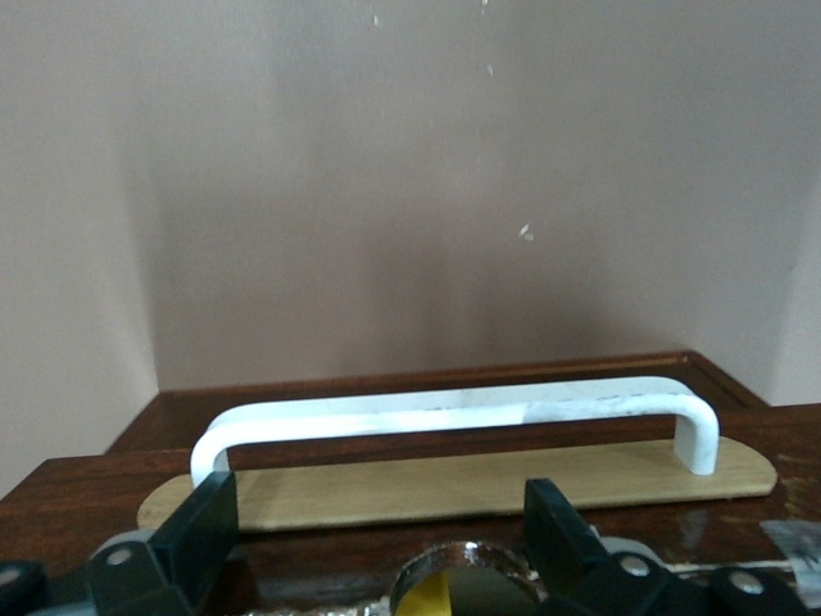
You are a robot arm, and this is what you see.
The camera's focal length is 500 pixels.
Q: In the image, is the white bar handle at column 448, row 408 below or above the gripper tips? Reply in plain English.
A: The white bar handle at column 448, row 408 appears above the gripper tips in the image.
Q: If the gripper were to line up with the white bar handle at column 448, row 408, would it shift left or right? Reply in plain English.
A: In this image, the white bar handle at column 448, row 408 sits on the gripper's right.
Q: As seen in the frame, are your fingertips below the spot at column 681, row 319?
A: Yes.
